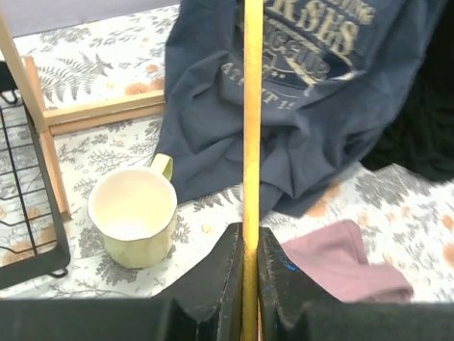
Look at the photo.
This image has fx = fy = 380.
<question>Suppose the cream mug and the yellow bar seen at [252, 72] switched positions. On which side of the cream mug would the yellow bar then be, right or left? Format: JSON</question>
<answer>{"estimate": "left"}</answer>
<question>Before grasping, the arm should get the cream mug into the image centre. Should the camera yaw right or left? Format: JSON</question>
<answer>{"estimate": "left"}</answer>
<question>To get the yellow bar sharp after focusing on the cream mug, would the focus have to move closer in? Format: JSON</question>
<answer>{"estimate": "yes"}</answer>
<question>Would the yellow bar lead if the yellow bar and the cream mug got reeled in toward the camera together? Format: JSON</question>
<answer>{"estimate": "yes"}</answer>
